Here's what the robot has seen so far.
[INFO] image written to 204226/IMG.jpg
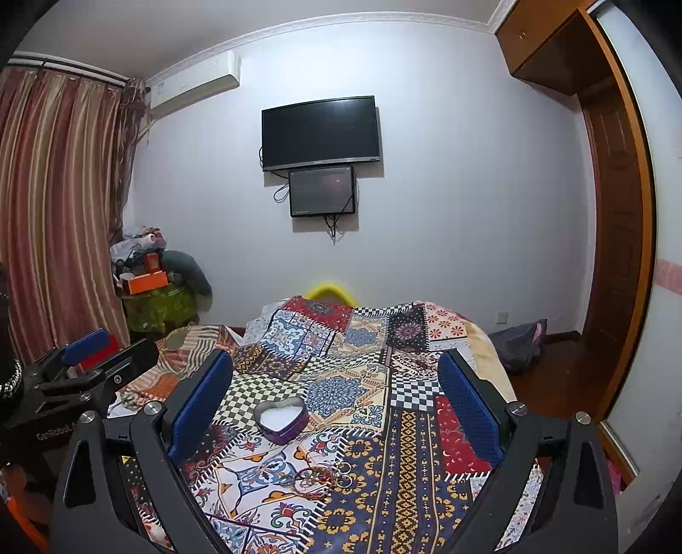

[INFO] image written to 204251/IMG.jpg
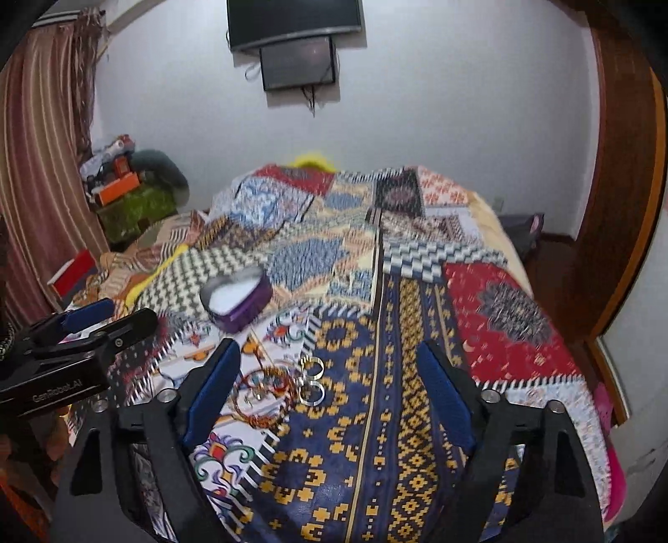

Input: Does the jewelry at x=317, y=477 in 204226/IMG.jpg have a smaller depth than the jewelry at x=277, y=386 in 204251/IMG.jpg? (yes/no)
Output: No
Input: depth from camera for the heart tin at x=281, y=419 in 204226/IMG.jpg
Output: 0.43 m
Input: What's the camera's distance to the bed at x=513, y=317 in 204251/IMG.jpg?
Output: 0.24 m
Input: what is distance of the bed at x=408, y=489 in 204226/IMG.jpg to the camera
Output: 0.24 m
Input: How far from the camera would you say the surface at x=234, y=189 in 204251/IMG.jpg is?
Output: 0.69 m
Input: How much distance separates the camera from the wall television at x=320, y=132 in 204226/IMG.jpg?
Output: 1.42 m
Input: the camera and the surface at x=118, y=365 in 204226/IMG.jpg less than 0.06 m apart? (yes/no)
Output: No
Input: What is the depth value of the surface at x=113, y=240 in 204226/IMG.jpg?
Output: 1.61 m
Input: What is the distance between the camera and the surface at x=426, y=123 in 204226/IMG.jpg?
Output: 1.37 m
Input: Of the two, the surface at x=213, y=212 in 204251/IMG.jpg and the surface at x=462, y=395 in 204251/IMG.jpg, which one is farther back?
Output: The surface at x=213, y=212 in 204251/IMG.jpg
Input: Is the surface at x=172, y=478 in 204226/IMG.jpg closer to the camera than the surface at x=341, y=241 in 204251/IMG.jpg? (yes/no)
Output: Yes
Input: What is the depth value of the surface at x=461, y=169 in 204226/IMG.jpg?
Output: 1.40 m
